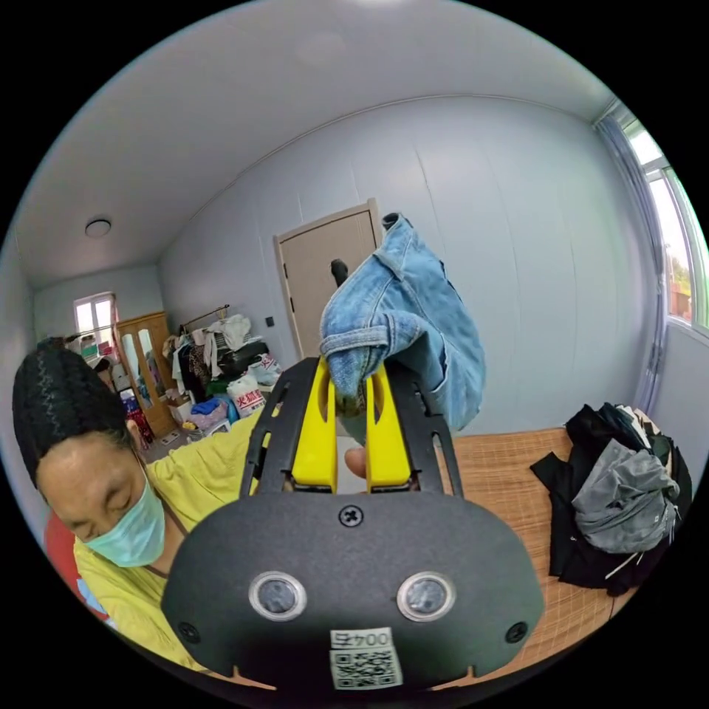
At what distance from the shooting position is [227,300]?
2031 millimetres

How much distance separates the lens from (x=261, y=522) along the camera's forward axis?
4.1 centimetres

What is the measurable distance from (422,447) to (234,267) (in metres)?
2.446

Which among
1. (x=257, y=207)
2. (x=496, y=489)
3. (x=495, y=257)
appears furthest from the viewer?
(x=257, y=207)

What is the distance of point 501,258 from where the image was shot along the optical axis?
1.061 meters

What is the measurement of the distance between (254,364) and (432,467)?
2111 mm

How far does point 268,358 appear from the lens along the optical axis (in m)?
1.976

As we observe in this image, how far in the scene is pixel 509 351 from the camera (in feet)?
4.066

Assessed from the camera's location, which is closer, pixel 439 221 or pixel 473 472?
pixel 473 472

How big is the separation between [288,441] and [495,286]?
60.09 inches

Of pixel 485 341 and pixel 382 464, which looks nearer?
pixel 382 464

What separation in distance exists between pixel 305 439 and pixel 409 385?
0.051 m

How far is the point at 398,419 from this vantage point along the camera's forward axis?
3.11 inches

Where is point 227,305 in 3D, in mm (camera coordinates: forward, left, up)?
(2022, 1469, 628)

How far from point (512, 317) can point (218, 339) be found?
8.496ft

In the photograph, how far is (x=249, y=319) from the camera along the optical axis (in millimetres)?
2002

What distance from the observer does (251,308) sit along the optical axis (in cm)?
194.3

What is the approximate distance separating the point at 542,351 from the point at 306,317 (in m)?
1.923

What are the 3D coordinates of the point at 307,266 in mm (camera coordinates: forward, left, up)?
(1573, 405, 773)

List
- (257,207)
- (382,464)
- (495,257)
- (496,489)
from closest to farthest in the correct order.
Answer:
(382,464) → (496,489) → (495,257) → (257,207)

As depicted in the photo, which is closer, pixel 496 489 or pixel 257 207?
pixel 496 489

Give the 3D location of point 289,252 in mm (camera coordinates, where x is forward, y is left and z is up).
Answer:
(1583, 575, 927)

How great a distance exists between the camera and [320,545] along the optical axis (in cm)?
3.8
